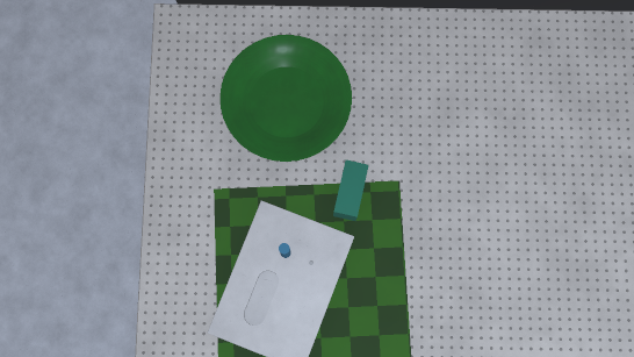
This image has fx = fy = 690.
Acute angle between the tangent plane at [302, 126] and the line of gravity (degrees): 89
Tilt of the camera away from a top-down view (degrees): 12
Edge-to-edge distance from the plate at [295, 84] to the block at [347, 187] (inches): 1.2
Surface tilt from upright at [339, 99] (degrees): 59
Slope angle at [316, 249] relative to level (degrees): 0
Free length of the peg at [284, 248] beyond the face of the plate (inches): 2.0
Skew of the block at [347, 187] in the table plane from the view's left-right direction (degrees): 77
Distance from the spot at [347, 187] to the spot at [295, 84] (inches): 7.0
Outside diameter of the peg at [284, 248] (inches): 0.6
